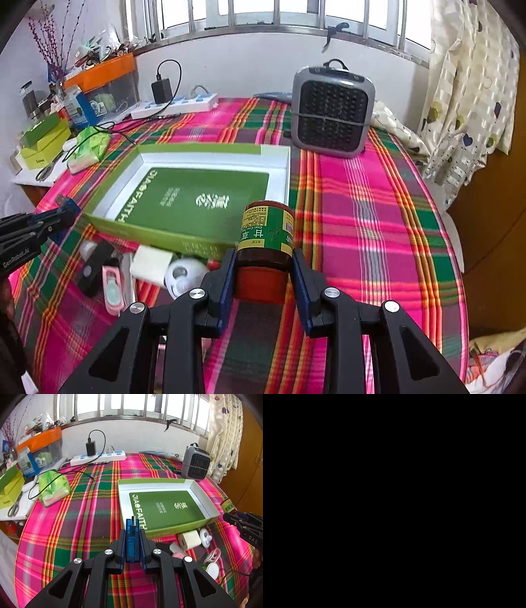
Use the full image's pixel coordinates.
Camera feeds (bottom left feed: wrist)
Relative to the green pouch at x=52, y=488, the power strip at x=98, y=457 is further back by 177 millimeters.
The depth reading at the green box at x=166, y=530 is 157 millimeters.
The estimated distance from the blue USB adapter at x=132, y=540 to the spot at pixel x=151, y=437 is 657 millimeters.
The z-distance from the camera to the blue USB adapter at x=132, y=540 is 103 millimeters.
